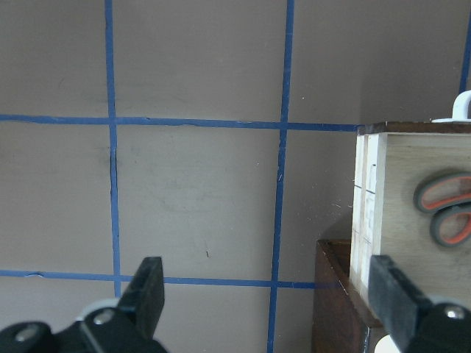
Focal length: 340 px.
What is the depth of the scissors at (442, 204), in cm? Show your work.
Real span ≈ 7.4 cm
Opposite edges: (442, 176), (442, 245)
Span in the image = 245 − 176 = 69 px
Depth = focal length × real span ÷ span in the image = 340 × 7.4 ÷ 69 = 36.5 cm
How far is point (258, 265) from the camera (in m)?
0.513
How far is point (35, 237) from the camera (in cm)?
51.2
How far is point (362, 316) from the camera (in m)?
0.316
